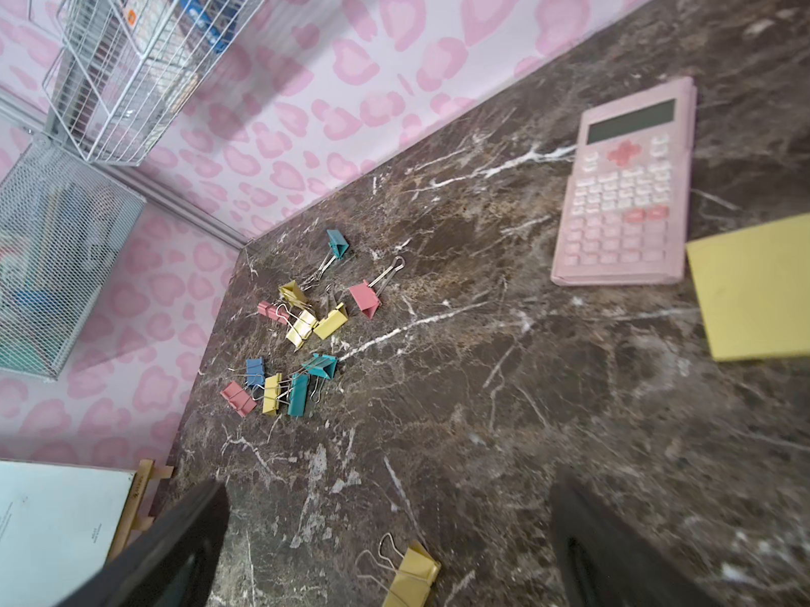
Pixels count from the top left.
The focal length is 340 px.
Query: Tell me the gap between the fingertips and the teal binder clip @ (x=320, y=367).
Result: 349mm
Query: Quick check: fingertips to the yellow clip @ (x=270, y=405), along the approach axis, how far?
Result: 303mm
Query: Identify whether the yellow clip @ (x=270, y=405) is left or right of the gripper in the image.
Result: left
